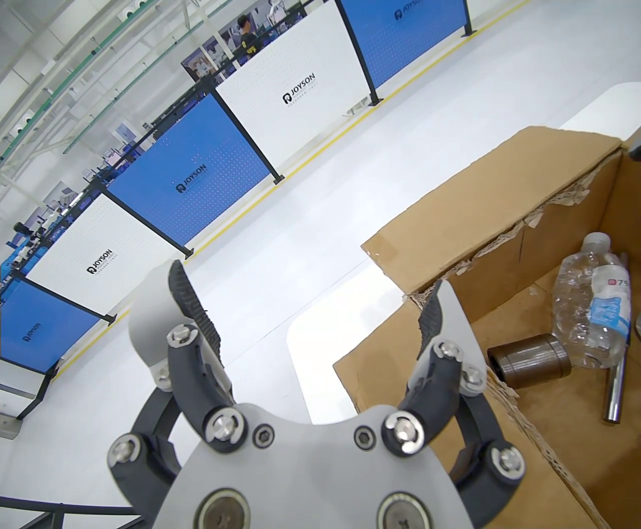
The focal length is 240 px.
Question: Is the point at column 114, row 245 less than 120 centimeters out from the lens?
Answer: nope

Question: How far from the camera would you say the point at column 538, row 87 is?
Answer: Maybe 153.8 centimeters.

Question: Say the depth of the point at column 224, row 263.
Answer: Estimated at 225.3 centimeters.

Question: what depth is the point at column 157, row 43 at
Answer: 592.3 centimeters.

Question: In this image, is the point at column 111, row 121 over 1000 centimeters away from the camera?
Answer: nope

